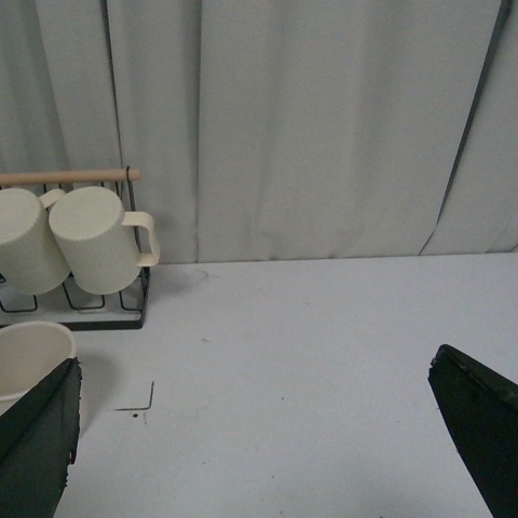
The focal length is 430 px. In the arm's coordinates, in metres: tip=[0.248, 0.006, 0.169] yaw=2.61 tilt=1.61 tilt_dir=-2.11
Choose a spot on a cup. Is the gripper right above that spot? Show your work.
Cup: at (10, 368)
Going straight down, the gripper lands: below the image
Error right in the image: about -0.195 m
Error up in the image: about 0.230 m
Image right, in the arm's axes = (cos(yaw), sin(yaw)) = (cos(2.61), sin(2.61)) = (-0.862, 0.507)
Image up, in the arm's axes = (-sin(yaw), cos(yaw)) = (-0.507, -0.862)
Move = error right * image right + error up * image up = -0.195 * (-0.862, 0.507) + 0.230 * (-0.507, -0.862) = (0.051, -0.297) m
Target = tip + move = (0.248, 0.006) + (0.051, -0.297) = (0.299, -0.291) m
Distance to move = sqrt(0.051^2 + (-0.297)^2) = 0.301 m
Lined up (within 0.02 m)? 0.301 >= 0.02, so no
